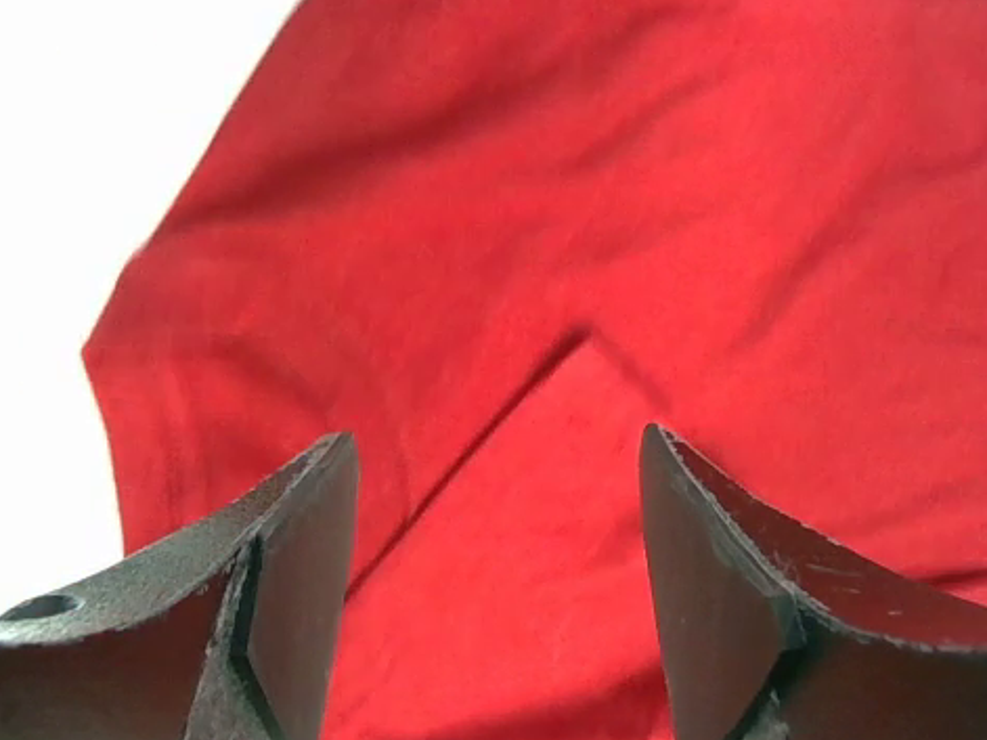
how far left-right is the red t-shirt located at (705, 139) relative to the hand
About 7 centimetres to the right.
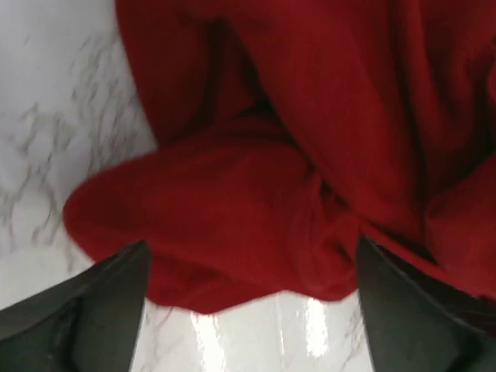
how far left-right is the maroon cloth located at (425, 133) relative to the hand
About 8 centimetres to the right.
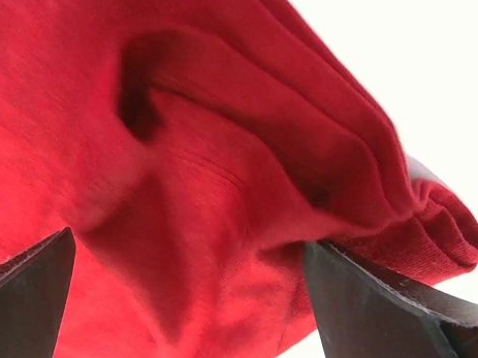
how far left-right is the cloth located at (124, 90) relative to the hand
About 2 centimetres to the left.
